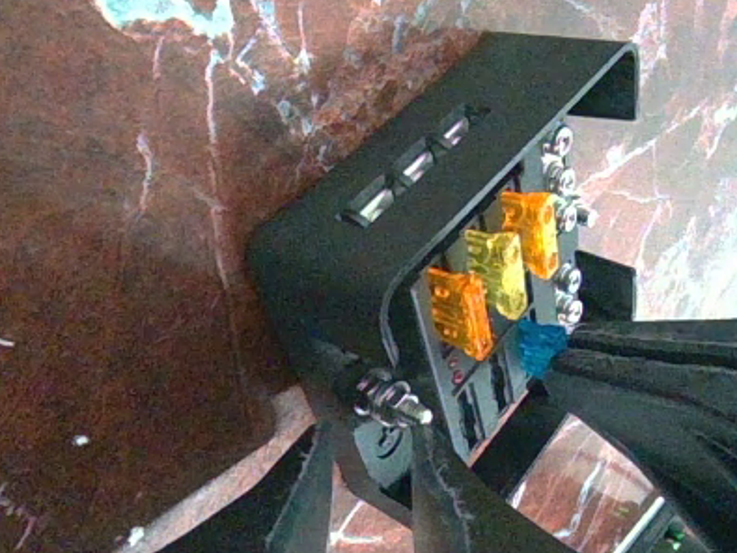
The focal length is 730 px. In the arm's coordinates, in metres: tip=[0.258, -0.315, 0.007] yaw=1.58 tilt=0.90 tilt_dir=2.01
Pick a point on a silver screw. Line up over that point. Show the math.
Silver screw: pixel (375, 391)
Spot straight below the gripper: (343, 432)
Offset right in the image ~ 0.005 m
Offset up in the image ~ 0.010 m
Image right, in the arm's axes = (cos(yaw), sin(yaw)) = (cos(1.58), sin(1.58)) = (-0.009, 1.000)
Image up, in the arm's axes = (-sin(yaw), cos(yaw)) = (-1.000, -0.009)
Move = offset right * image right + offset up * image up = 0.005 * (-0.009, 1.000) + 0.010 * (-1.000, -0.009) = (-0.010, 0.005) m
Goal = tip + move = (0.258, -0.315) + (-0.010, 0.005) = (0.248, -0.310) m
Distance to move = sqrt((-0.010)**2 + 0.005**2) = 0.011 m
Already lined up (within 0.02 m)? 0.011 < 0.02, so yes
